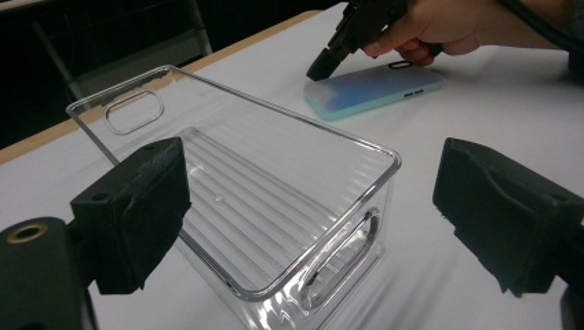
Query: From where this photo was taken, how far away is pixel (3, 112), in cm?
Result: 121.1 centimetres
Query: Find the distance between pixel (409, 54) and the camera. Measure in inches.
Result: 13.3 inches
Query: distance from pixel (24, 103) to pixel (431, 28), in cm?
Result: 208.3 centimetres
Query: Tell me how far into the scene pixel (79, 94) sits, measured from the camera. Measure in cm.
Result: 144.3 centimetres
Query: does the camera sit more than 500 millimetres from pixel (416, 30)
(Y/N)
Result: N
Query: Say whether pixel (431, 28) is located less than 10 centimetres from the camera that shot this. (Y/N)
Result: N
